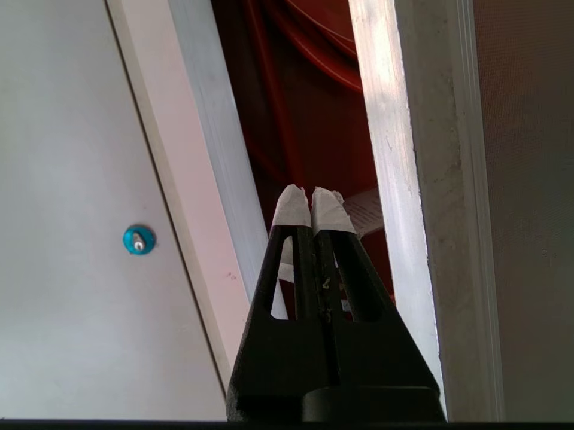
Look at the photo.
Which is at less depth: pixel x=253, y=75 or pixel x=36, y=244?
Pixel x=253, y=75.
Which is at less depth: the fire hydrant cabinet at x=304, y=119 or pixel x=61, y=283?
The fire hydrant cabinet at x=304, y=119.
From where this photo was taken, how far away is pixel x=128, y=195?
60.7 cm.
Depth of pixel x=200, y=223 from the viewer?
59.6 cm.
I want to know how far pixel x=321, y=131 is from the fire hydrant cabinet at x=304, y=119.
3.0 cm.
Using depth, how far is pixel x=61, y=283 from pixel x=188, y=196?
27.2 cm.
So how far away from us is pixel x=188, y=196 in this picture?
58.5 cm.
